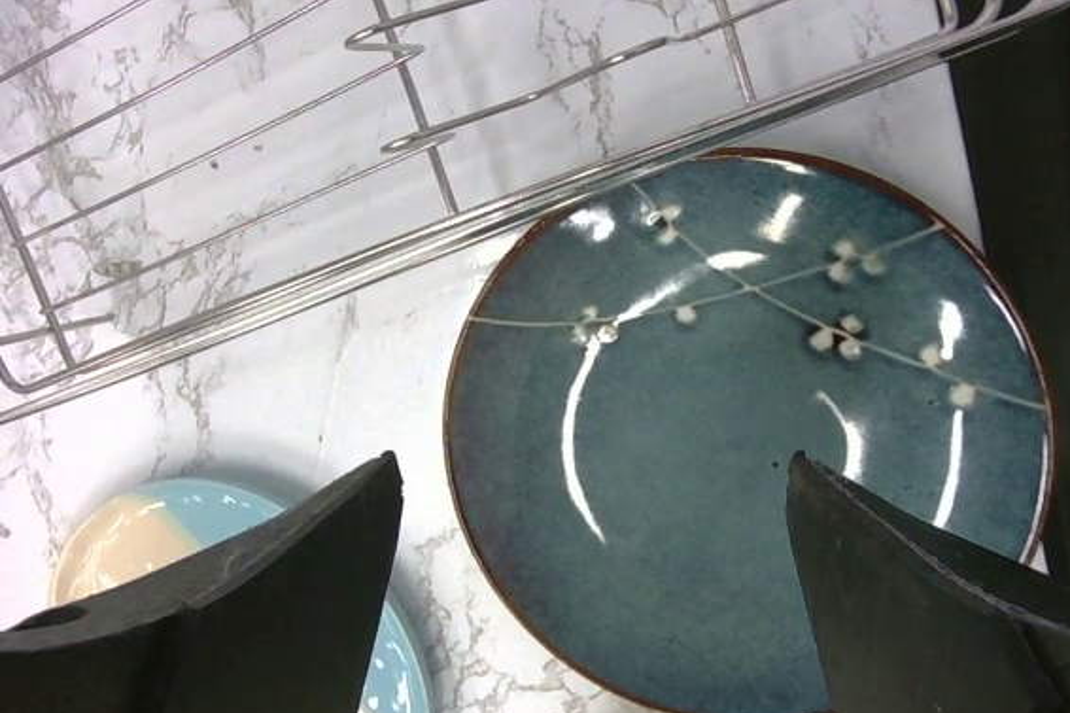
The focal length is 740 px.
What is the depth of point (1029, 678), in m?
0.066
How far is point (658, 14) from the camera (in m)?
0.259
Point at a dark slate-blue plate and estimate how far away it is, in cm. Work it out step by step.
Location: (745, 309)
Endpoints: (508, 605), (967, 244)
Span in pixels = √((967 − 508)² + (605 − 244)²) = 584 px
Physical span ≈ 21.1 cm
Distance = focal length × physical span ÷ span in pixels = 740 × 21.1 ÷ 584 = 26.7 cm
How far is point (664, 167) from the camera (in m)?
0.244
